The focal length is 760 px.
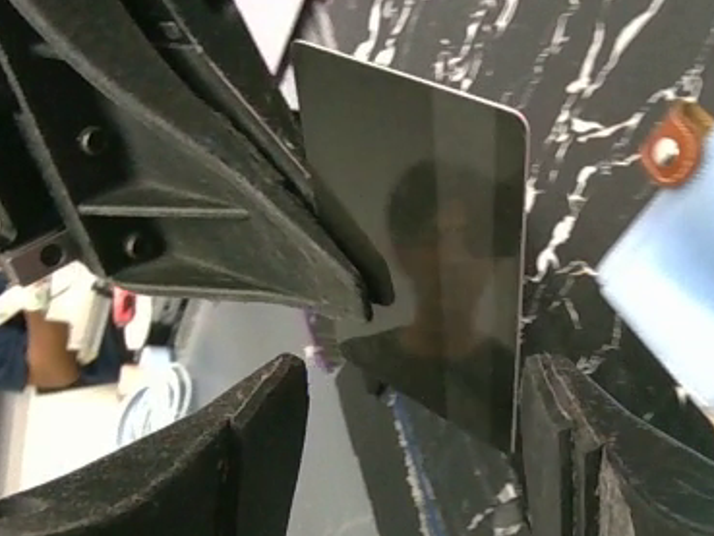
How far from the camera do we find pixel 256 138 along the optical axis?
17.6cm

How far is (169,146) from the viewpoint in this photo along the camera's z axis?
184mm

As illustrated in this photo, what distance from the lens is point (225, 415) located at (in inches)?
4.28

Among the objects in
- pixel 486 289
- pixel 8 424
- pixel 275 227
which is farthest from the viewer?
pixel 8 424

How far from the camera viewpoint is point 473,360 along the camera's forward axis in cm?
16.0

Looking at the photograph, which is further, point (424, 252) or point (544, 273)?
point (544, 273)

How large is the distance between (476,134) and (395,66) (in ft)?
1.322

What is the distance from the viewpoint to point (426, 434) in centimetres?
40.6

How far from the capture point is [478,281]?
0.146m

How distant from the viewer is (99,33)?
171mm

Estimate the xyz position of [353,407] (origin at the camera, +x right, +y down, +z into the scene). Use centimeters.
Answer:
(-0.1, 9.0, 49.5)

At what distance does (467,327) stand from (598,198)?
0.173 metres

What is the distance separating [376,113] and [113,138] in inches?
3.27

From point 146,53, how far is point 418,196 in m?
0.073

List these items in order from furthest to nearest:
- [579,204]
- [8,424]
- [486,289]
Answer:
[8,424], [579,204], [486,289]

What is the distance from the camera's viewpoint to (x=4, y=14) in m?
0.176

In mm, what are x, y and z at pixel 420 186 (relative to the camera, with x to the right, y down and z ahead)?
(12, -15, 144)

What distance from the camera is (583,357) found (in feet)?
0.981

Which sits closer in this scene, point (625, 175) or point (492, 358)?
point (492, 358)

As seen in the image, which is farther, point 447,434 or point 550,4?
point 447,434

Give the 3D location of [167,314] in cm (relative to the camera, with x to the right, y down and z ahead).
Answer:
(-24.6, 6.2, 104.0)

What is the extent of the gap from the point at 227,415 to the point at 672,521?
0.065m

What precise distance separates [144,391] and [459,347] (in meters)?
0.903
